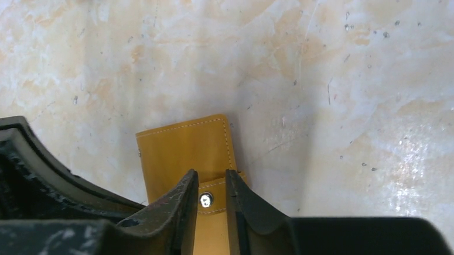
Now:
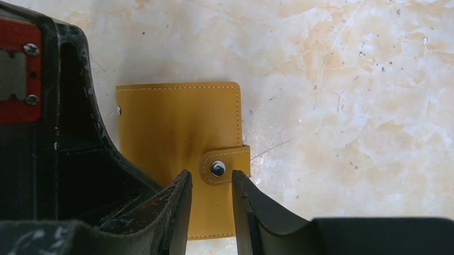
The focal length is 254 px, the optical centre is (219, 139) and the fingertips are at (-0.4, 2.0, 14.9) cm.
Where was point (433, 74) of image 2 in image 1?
out of view
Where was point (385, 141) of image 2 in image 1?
[413, 128]
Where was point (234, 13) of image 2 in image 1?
[201, 37]
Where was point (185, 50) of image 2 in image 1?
[169, 83]
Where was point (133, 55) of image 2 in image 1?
[137, 98]
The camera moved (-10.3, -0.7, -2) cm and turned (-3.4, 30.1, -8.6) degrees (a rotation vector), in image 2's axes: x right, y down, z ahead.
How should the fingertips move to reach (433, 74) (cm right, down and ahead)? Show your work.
In image 1: out of view, so can't triangulate
Depth ~ 19.2 cm
Right of the camera ~ 16.4 cm
Down from the camera ~ -5.0 cm
From the fingertips = (right, down, depth) - fingertips = (16.4, -5.0, 19.2) - (-0.4, 2.0, 14.9) = (16.8, -7.0, 4.3) cm
If I closed now, would that point be between the fingertips? no
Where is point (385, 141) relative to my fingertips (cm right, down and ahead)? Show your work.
In image 1: (413, 128)
Lens distortion: small
Without the rotation = (413, 128) rotated by (3.4, -30.1, 8.6) degrees = (252, 131)
Disparity in x = 252 - 385 = -133 px
Pixels from centre = 252 - 219 = 33 px
Depth = (focal length * move right - pixels from centre * move ahead) / disparity = (254 * (-10.3) - 33 * (-2)) / (-133) = (-2616.2 - (-66)) / (-133) = -2550.2 / (-133) = 19.2 cm
Right of the camera ~ 12.7 cm
Down from the camera ~ 0.2 cm
From the fingertips = (right, down, depth) - fingertips = (12.7, 0.2, 19.2) - (-0.4, 2.0, 14.9) = (13.1, -1.8, 4.3) cm
If I closed now, would that point be between the fingertips? no
